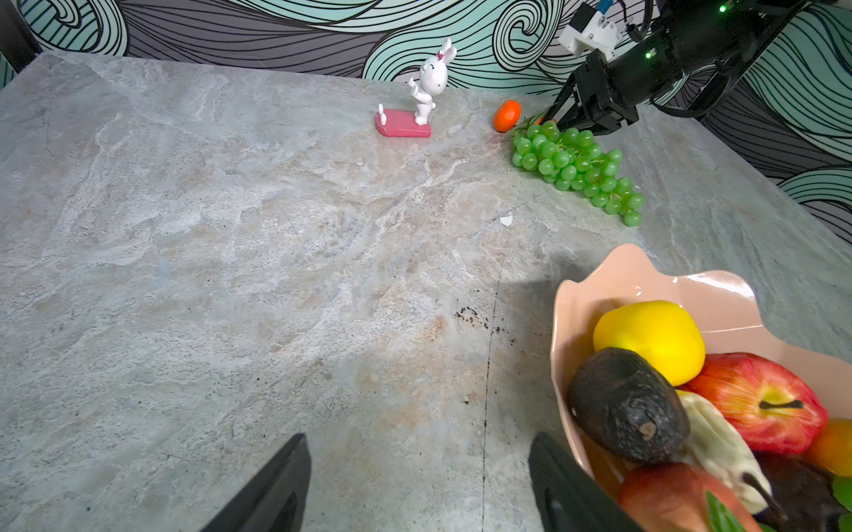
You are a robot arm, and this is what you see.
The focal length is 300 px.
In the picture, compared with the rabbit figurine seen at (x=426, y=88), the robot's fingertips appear lower.
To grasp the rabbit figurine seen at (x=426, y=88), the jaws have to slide right.
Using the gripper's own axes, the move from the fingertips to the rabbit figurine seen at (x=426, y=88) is 1.4 cm right, 11.5 cm up and 37.8 cm forward.
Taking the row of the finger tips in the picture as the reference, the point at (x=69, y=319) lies above it.
